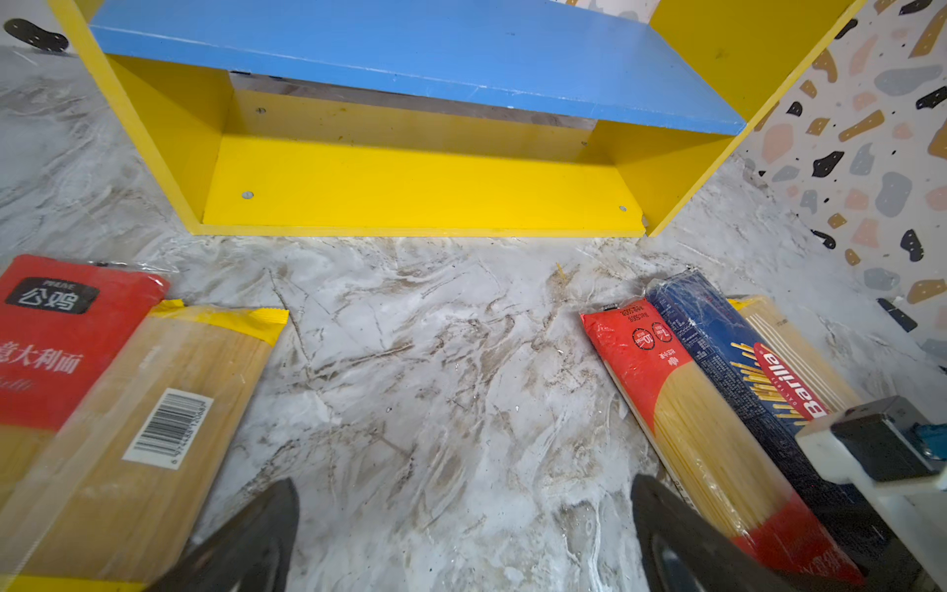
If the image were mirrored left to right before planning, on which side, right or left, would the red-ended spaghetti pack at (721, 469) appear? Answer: left
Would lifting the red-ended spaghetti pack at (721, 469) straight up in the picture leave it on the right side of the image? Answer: yes
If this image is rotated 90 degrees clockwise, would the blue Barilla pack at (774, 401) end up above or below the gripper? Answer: below
